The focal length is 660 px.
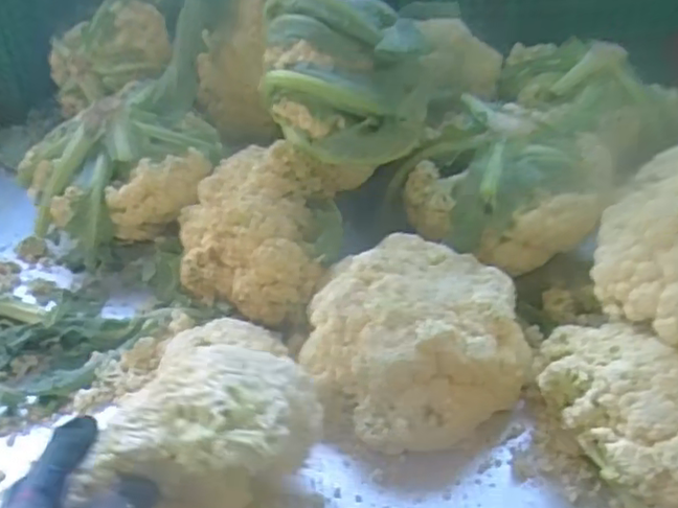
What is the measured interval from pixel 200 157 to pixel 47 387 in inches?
10.26

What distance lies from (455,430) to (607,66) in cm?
42.7

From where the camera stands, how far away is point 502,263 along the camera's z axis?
2.032 feet

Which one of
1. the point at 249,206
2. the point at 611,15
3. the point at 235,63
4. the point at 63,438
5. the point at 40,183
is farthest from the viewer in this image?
the point at 611,15

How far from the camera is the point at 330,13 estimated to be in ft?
1.846

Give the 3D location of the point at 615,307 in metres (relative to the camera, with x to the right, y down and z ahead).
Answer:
(0.216, 0.042, 0.514)

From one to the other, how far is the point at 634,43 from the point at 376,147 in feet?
1.463

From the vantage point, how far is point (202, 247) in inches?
23.75

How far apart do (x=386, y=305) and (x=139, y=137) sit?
0.334 meters

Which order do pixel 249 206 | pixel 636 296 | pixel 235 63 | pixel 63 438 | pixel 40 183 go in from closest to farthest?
pixel 63 438 < pixel 636 296 < pixel 249 206 < pixel 40 183 < pixel 235 63

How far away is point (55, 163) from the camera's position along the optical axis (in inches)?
25.68

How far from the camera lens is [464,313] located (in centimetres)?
51.2

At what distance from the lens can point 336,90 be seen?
1.826 ft

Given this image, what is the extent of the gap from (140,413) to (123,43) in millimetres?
546

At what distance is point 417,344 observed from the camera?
491 mm

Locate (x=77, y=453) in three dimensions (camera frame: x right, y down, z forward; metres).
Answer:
(-0.151, 0.115, 0.381)

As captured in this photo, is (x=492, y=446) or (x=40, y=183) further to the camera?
(x=40, y=183)

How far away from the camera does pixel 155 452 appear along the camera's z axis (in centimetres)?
37.6

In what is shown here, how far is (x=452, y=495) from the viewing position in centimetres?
50.1

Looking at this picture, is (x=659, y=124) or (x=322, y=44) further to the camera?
(x=659, y=124)

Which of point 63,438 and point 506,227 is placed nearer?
point 63,438

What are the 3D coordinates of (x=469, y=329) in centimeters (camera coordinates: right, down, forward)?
(10.0, 5.8, 50.6)

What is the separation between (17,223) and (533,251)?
1.885 feet
